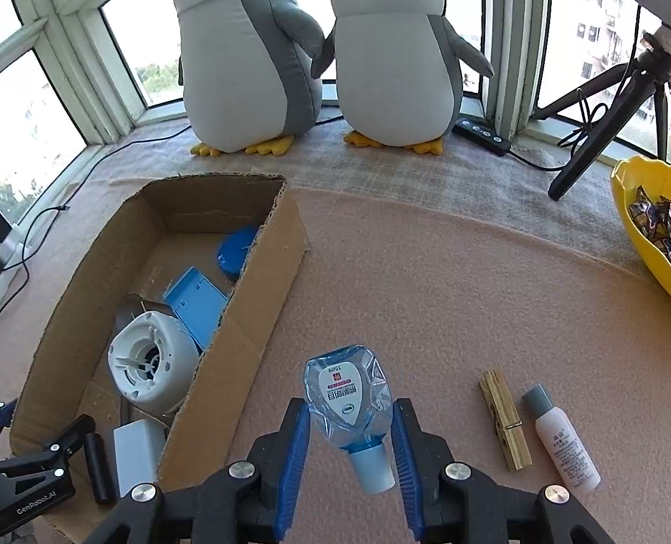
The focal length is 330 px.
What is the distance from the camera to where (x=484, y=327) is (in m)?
0.194

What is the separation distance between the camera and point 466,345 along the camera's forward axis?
0.189m

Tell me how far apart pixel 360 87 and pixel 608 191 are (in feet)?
0.907

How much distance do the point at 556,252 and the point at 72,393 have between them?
1.345ft

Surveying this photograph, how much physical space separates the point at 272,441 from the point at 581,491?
0.162m

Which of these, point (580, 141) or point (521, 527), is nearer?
point (521, 527)

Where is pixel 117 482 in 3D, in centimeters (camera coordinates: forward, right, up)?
(16.1, -15.9, -14.1)

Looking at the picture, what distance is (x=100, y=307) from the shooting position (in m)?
0.234

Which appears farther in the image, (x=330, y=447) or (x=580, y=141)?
(x=580, y=141)

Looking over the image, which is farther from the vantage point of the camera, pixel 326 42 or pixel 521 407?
pixel 326 42

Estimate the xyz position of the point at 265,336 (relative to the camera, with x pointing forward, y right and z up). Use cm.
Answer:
(20.3, -4.5, -4.0)

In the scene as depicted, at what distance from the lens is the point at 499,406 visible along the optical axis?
0.500 feet

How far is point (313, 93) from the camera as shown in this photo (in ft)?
1.099

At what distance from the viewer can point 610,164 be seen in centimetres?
28.0

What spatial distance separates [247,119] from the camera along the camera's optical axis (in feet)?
1.101

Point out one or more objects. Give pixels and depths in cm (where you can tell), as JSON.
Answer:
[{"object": "small clear blue bottle", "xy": [349, 395]}, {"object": "cardboard box", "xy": [240, 347], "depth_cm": 17.2}, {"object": "wooden clothespin", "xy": [505, 420], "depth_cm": 14.7}, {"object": "grey cap", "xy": [536, 400], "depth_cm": 14.7}, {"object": "pink counter", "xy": [455, 282], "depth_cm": 21.8}]

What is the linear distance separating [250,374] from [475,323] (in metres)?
0.145

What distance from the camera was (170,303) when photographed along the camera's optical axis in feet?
0.765
